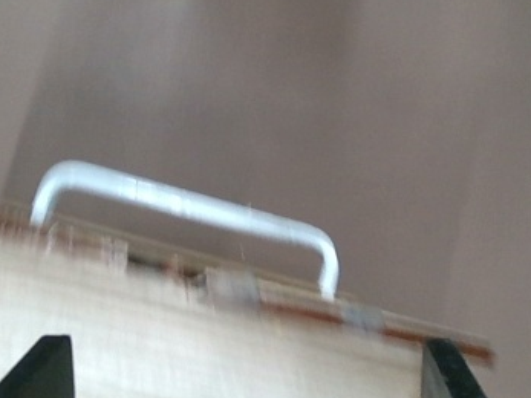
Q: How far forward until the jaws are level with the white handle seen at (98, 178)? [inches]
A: 11.8 inches.
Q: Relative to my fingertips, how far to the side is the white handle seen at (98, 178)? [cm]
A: 13.5 centimetres to the left.
